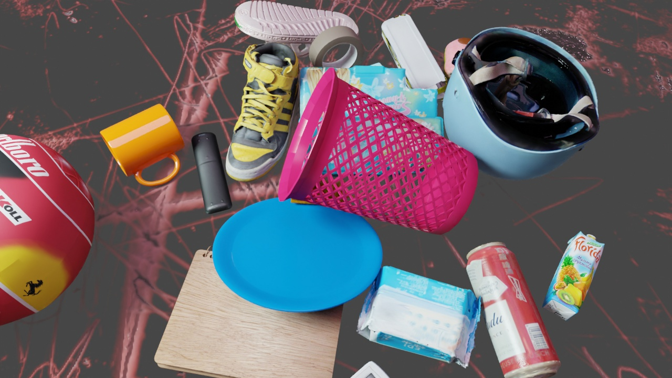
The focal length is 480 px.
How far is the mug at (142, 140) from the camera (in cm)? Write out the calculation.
Edge pixels: (132, 116), (166, 183)
True span across the view: about 11.6 cm
Apparent span = sqrt((166 - 132)^2 + (183 - 116)^2) = 75 px
Depth = focal length * true span / apparent span = 480 * 11.6 / 75 = 74.2 cm
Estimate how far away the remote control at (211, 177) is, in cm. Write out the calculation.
Edge pixels: (201, 133), (219, 212)
True span across the view: about 12.6 cm
Apparent span = sqrt((219 - 201)^2 + (212 - 133)^2) = 81 px
Depth = focal length * true span / apparent span = 480 * 12.6 / 81 = 74.7 cm
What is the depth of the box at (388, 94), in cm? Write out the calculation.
Edge pixels: (299, 85), (437, 103)
True span across the view: about 21.9 cm
Apparent span = sqrt((437 - 299)^2 + (103 - 85)^2) = 139 px
Depth = focal length * true span / apparent span = 480 * 21.9 / 139 = 75.6 cm
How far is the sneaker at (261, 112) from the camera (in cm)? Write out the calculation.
Edge pixels: (276, 42), (252, 180)
True span across the view: about 22.1 cm
Apparent span = sqrt((276 - 252)^2 + (180 - 42)^2) = 140 px
Depth = focal length * true span / apparent span = 480 * 22.1 / 140 = 75.8 cm
